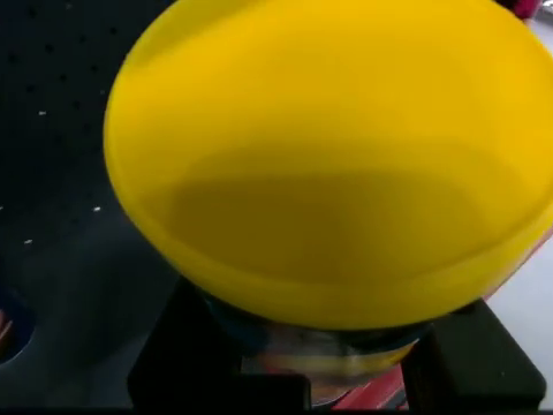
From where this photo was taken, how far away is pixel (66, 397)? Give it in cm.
Roughly 29.7cm from the viewpoint.
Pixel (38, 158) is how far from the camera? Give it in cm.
It's about 35.1cm away.
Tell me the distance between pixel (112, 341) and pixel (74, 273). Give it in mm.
~89mm
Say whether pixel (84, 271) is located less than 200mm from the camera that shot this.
No.
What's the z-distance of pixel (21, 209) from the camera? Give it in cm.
It's roughly 36.6cm from the lens.
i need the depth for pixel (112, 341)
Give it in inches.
Pixel (112, 341) sits about 12.9in away.
